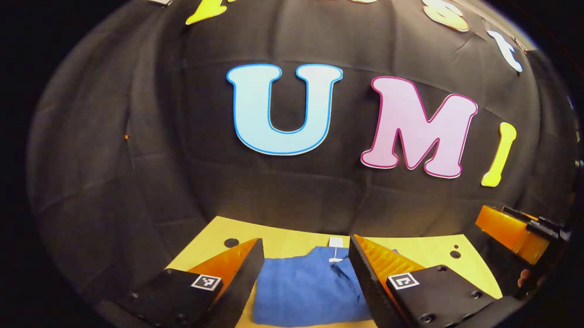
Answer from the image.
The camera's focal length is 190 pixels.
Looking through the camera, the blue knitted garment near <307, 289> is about 17.0 inches away.
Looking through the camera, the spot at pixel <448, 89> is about 14.6 inches away.
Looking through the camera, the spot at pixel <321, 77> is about 18.0 inches away.
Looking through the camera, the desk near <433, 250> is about 19.4 inches away.
